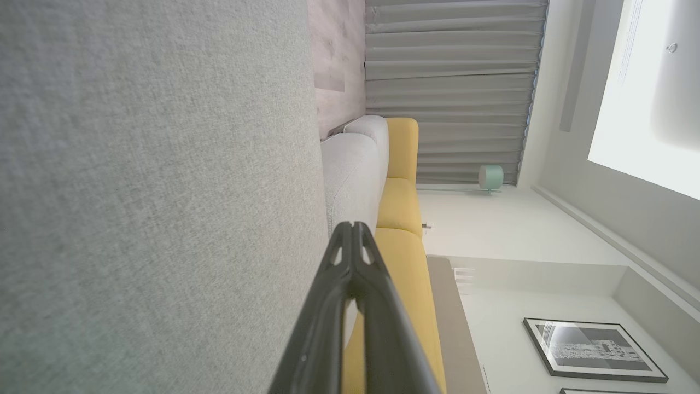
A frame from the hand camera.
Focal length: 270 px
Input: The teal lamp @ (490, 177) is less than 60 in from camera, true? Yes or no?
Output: no
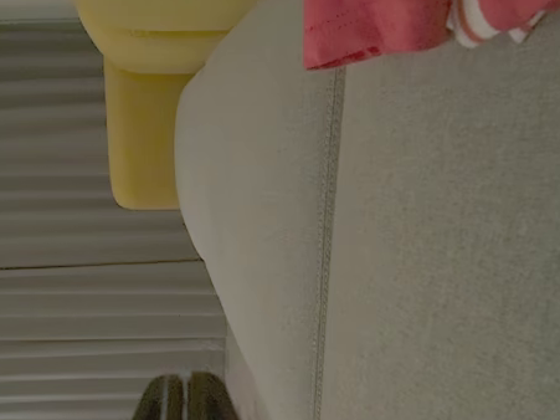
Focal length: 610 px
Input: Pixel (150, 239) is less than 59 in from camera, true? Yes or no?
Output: no
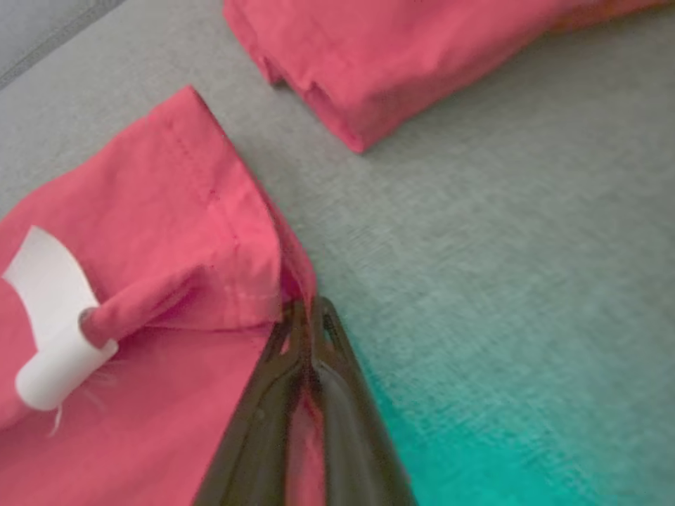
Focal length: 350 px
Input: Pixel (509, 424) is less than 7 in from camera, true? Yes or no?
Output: yes
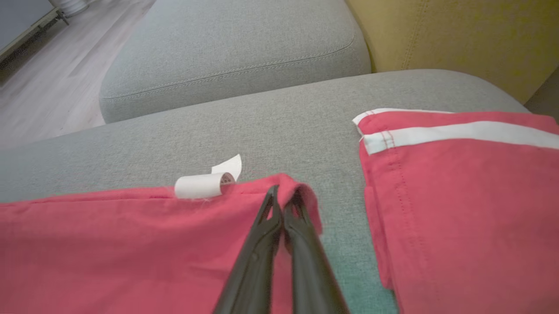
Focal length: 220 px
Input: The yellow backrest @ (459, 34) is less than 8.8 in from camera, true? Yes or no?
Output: no
